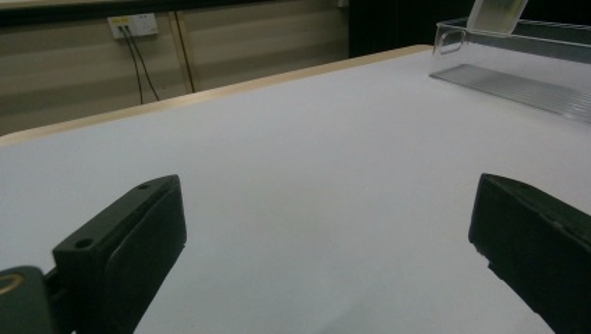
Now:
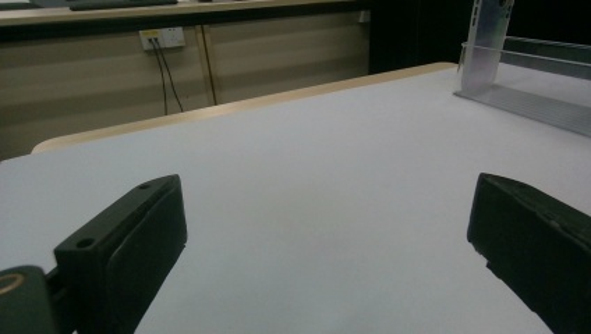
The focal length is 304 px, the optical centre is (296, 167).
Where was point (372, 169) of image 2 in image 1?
[348, 155]
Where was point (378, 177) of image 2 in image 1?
[354, 163]
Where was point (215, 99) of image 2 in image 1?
[193, 88]
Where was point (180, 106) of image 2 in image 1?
[156, 95]
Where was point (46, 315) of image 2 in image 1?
on the gripper
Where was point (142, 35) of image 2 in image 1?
[112, 23]
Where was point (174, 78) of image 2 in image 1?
[149, 68]
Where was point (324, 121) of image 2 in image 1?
[299, 108]
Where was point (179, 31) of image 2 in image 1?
[151, 18]
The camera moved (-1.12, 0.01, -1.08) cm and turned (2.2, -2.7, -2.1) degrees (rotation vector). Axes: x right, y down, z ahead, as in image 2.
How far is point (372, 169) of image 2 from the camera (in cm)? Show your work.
Match in image 1: (348, 155)
Lens distortion: small
With the camera's turn undone = (348, 155) rotated by (-2.2, 2.7, 2.1) degrees = (363, 169)
Parallax in x = 363 - 372 = -9 px, too small to triangulate
Depth by eye ≈ 29.2 cm
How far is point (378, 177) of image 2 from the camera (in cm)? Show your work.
Match in image 1: (354, 163)
Lens distortion: small
With the camera's turn undone = (354, 163) rotated by (-2.2, 2.7, 2.1) degrees = (369, 177)
Parallax in x = 369 - 378 = -9 px, too small to triangulate
Depth by eye ≈ 27.9 cm
